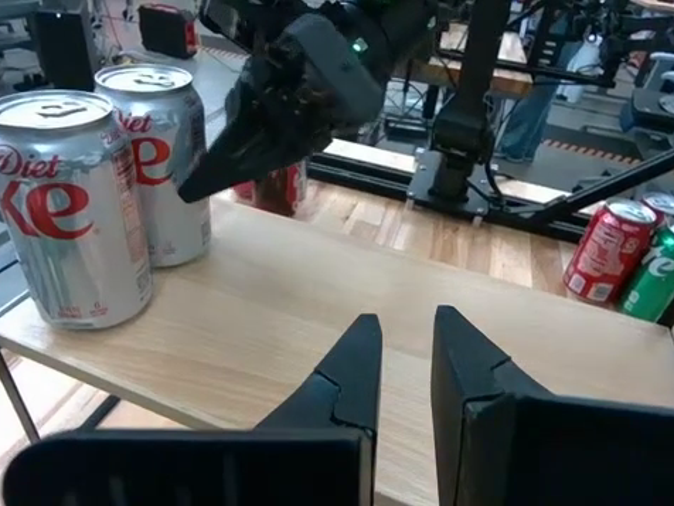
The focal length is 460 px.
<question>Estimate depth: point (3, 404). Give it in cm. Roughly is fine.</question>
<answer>Approx. 39 centimeters</answer>
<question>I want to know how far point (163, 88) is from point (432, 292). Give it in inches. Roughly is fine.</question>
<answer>Approx. 9 inches</answer>
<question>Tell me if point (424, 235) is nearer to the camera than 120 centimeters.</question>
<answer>Yes</answer>
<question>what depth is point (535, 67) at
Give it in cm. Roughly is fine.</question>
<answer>Approx. 170 centimeters</answer>
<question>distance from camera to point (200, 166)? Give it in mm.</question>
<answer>Approx. 276 millimeters</answer>
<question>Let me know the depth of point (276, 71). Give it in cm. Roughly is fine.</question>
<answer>Approx. 26 centimeters</answer>
